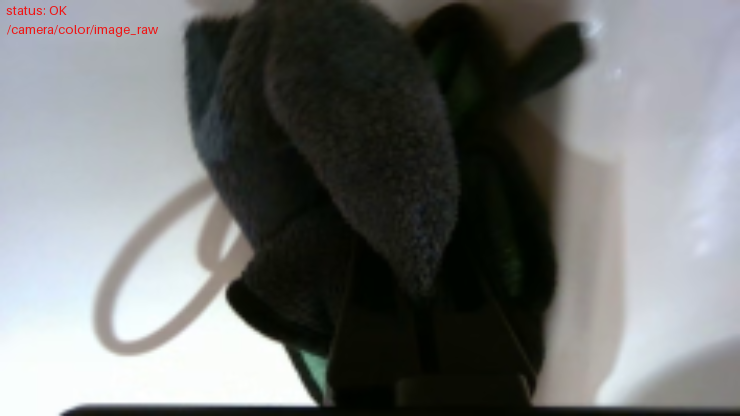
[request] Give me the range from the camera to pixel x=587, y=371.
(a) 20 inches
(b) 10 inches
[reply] b
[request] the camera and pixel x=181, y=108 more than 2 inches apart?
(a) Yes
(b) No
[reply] a
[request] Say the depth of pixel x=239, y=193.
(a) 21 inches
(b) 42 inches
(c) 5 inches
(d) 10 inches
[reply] c
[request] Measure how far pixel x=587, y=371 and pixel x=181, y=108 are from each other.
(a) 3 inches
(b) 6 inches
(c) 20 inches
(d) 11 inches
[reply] d
